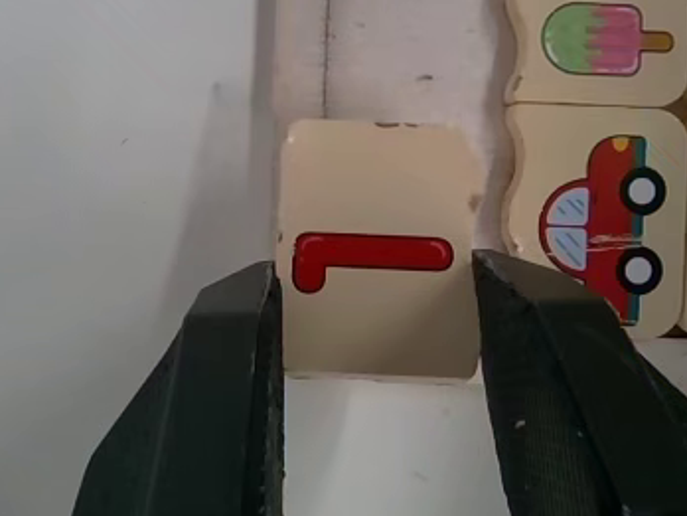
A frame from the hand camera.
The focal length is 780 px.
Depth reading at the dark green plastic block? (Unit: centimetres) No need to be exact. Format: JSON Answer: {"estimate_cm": null}
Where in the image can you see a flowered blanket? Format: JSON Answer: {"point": null}
Point to a car picture tile, then give the depth in centimetres. Format: JSON Answer: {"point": [593, 222], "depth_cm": 12}
